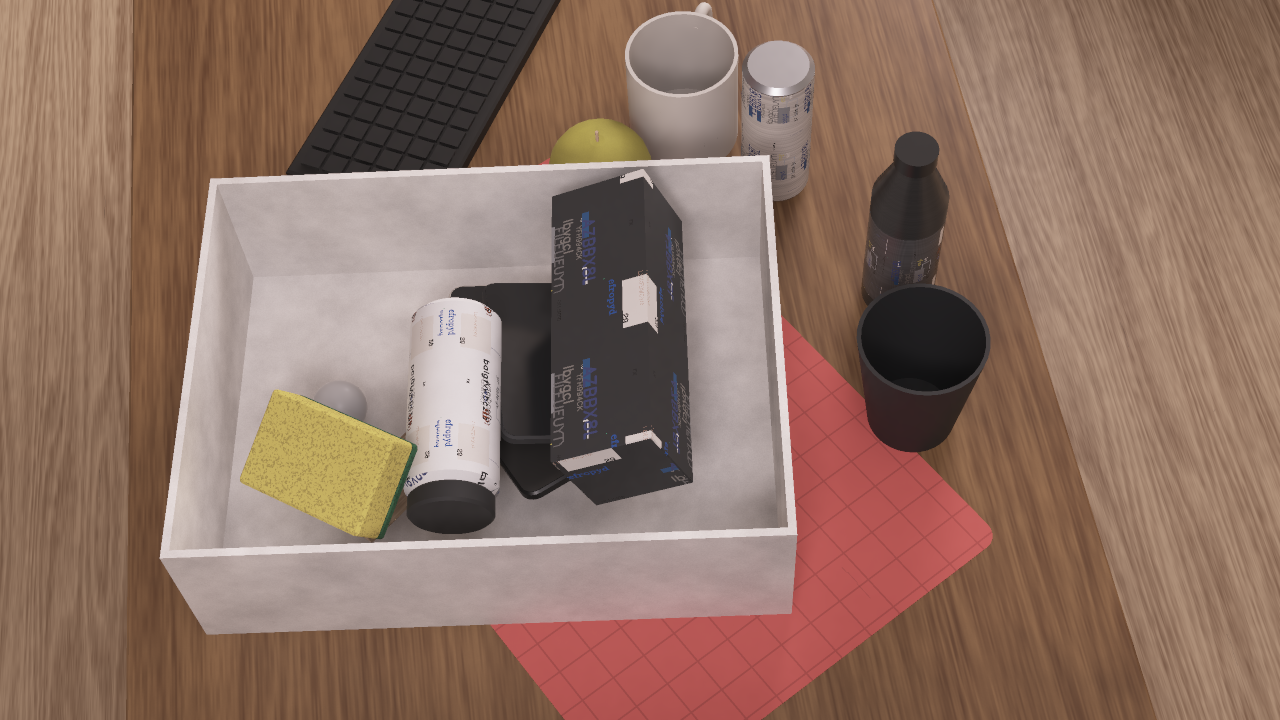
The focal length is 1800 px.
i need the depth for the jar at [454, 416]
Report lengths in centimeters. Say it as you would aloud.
One hundred nineteen centimetres
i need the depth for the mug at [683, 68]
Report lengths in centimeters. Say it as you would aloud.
One hundred forty-five centimetres
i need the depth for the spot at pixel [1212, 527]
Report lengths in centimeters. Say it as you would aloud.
One hundred ninety-six centimetres
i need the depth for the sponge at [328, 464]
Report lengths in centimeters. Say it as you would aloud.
One hundred seventeen centimetres
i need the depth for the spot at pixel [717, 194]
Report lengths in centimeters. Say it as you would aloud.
One hundred thirty-one centimetres
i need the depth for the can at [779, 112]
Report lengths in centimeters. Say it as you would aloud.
One hundred thirty-one centimetres
